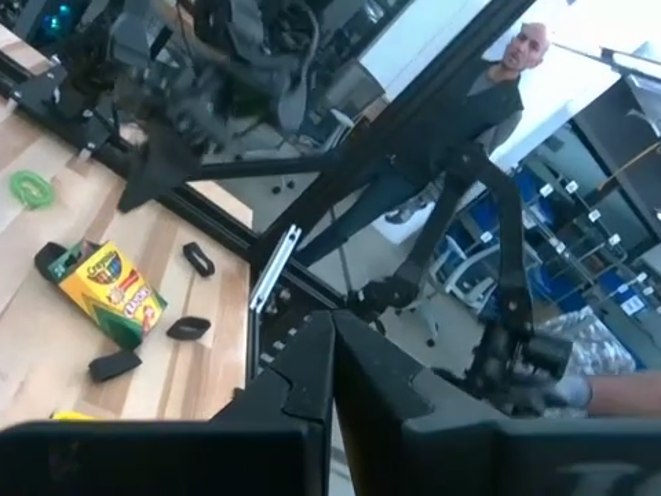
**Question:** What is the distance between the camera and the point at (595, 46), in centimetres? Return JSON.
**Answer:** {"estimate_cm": 344.3}

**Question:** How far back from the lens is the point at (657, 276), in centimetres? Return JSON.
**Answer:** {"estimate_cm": 452.7}

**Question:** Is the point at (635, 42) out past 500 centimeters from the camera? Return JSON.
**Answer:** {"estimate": false}

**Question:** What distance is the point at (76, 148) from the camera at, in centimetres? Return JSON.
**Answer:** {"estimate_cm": 61.3}

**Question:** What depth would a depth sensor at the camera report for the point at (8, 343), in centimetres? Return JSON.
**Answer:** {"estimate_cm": 35.8}

